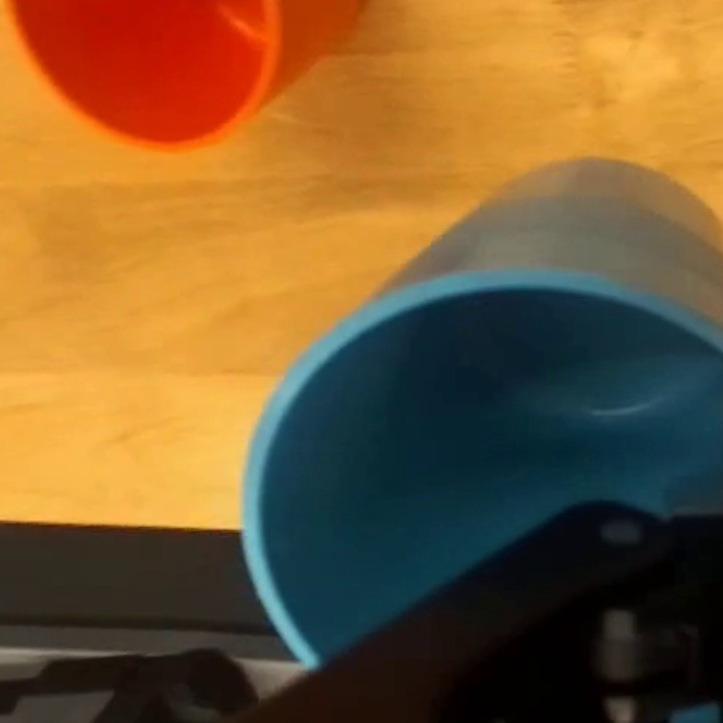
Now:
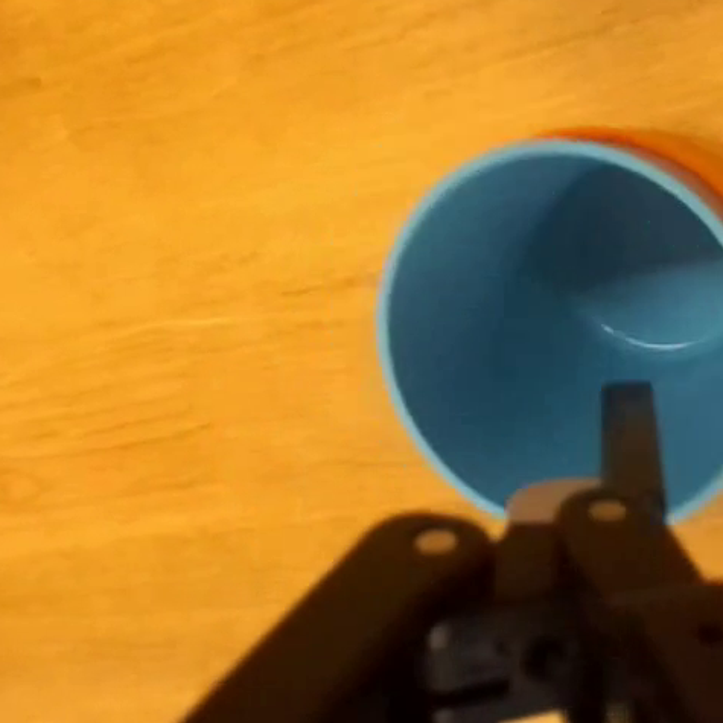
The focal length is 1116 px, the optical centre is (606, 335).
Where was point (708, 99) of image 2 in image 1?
out of view
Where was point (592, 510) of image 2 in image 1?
on the gripper
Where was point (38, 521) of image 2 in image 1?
out of view
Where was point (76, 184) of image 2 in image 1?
out of view
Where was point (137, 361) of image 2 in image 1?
out of view
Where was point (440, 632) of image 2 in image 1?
on the gripper
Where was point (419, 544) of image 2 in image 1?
on the gripper
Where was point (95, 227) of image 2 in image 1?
out of view
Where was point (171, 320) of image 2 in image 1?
out of view
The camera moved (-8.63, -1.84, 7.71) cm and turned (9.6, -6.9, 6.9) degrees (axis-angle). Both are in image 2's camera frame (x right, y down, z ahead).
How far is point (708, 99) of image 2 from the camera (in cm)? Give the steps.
In image 1: out of view, so can't triangulate
Depth ≈ 29.5 cm
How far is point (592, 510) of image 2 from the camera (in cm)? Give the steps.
In image 1: it moves with the camera, so can't triangulate
Depth ≈ 12.4 cm
